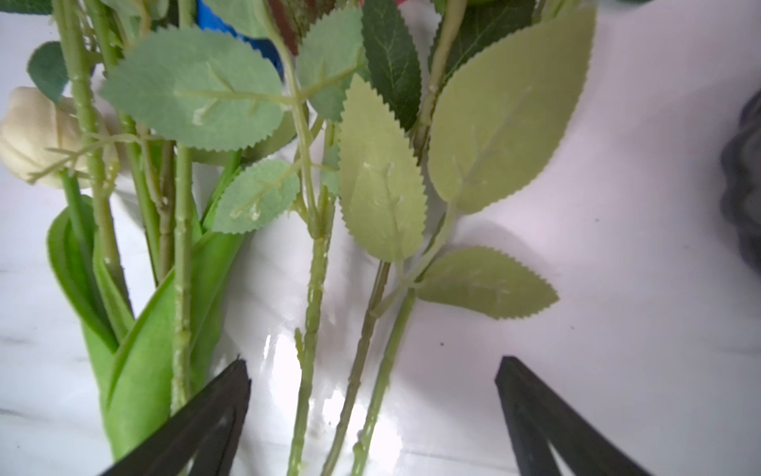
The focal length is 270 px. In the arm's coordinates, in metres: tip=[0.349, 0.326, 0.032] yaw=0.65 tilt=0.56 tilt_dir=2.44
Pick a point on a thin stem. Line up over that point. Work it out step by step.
Thin stem: pixel (400, 324)
Spot straight below the gripper: (378, 361)
Offset right in the image: about 0.009 m
Offset up in the image: about 0.016 m
Image right, in the arm's axes = (cos(yaw), sin(yaw)) = (cos(0.65), sin(0.65)) = (0.796, 0.605)
Image up, in the arm's axes = (-sin(yaw), cos(yaw)) = (-0.605, 0.796)
Move = offset right * image right + offset up * image up = 0.009 * (0.796, 0.605) + 0.016 * (-0.605, 0.796) = (-0.003, 0.018) m
Target = tip + move = (0.349, 0.326) + (-0.003, 0.018) = (0.346, 0.344) m
Distance to move = sqrt((-0.003)^2 + 0.018^2) = 0.018 m
Lined up to begin with (within 0.02 m)? 0.018 < 0.02, so yes
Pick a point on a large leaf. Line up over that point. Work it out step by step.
Large leaf: pixel (191, 81)
Spot straight below the gripper: (378, 361)
Offset right in the image: about -0.047 m
Offset up in the image: about 0.086 m
Image right, in the arm's axes = (cos(yaw), sin(yaw)) = (cos(0.65), sin(0.65)) = (0.796, 0.605)
Image up, in the arm's axes = (-sin(yaw), cos(yaw)) = (-0.605, 0.796)
Move = offset right * image right + offset up * image up = -0.047 * (0.796, 0.605) + 0.086 * (-0.605, 0.796) = (-0.089, 0.040) m
Target = tip + move = (0.349, 0.326) + (-0.089, 0.040) = (0.260, 0.366) m
Distance to move = sqrt((-0.089)^2 + 0.040^2) = 0.098 m
Lined up to begin with (within 0.02 m)? 0.098 >= 0.02, so no
